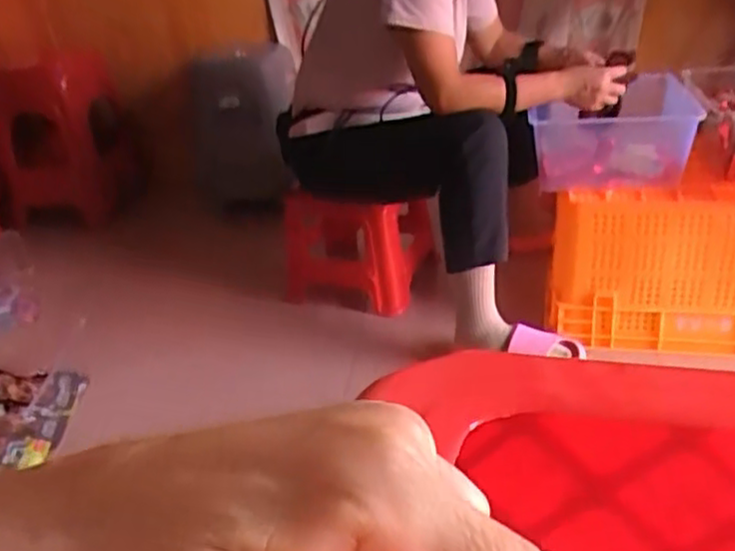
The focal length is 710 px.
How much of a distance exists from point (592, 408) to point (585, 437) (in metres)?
0.015

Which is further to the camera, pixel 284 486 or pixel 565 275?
pixel 565 275

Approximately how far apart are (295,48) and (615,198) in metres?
1.424

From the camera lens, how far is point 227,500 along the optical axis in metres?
0.137

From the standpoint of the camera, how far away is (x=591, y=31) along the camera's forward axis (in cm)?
202.7

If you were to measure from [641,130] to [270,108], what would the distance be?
102.1cm

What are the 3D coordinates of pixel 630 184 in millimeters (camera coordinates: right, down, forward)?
(487, -169, 1305)

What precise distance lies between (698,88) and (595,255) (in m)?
0.456

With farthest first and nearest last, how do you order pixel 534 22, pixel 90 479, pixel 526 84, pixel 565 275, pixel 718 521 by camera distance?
pixel 534 22 > pixel 565 275 > pixel 526 84 > pixel 718 521 > pixel 90 479

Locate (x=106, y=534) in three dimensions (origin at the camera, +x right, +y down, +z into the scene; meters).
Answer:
(-0.051, 0.051, 0.141)

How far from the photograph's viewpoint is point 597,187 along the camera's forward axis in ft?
4.390

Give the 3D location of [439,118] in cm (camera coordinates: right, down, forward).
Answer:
(14.1, -30.5, 137.2)

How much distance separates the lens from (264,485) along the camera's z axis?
13.7 cm

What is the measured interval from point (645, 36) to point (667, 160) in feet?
2.914

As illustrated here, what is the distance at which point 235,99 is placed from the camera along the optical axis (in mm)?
2050

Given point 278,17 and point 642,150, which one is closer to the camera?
point 642,150

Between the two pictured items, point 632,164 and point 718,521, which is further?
point 632,164

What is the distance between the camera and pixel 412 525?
0.131 metres

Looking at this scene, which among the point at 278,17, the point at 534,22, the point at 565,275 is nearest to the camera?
the point at 565,275

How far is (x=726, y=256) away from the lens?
4.044 feet

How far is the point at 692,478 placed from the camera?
0.886 ft

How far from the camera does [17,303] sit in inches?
67.64

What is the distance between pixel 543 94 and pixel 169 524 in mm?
1222
